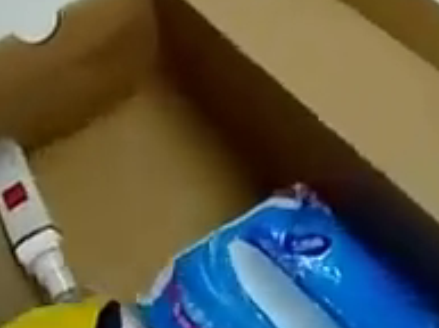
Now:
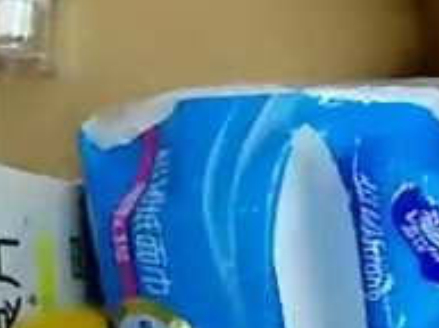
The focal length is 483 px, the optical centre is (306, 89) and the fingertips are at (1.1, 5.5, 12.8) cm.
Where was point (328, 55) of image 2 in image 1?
[219, 211]
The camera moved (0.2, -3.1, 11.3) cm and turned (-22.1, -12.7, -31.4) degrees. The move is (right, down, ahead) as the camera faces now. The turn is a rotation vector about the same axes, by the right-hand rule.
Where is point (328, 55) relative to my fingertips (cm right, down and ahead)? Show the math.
Match in image 1: (219, 211)
Lens distortion: too large to triangulate
Depth by eye ≈ 14.9 cm
Right of the camera = (x - centre x) * depth / focal length = (328 - 306) * 14.9 / 483 = 0.7 cm
Down from the camera = (y - centre y) * depth / focal length = (55 - 89) * 14.9 / 483 = -1.0 cm
From the fingertips = (right, down, depth) - fingertips = (0.7, -1.0, 14.9) - (1.1, 5.5, 12.8) = (-0.4, -6.5, 2.1) cm
Between the fingers? no
